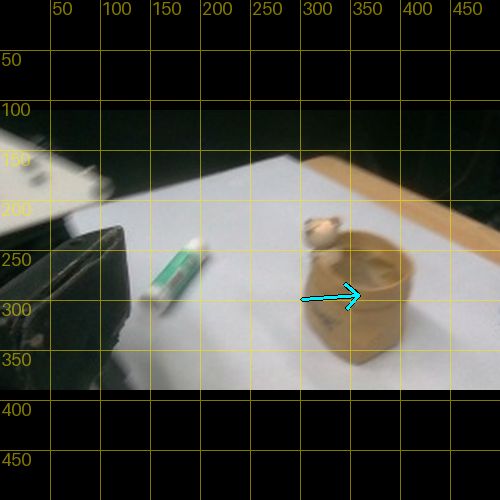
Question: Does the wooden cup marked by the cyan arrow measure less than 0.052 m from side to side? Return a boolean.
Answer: False

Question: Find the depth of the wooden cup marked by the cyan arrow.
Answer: Maybe 0.274 m.

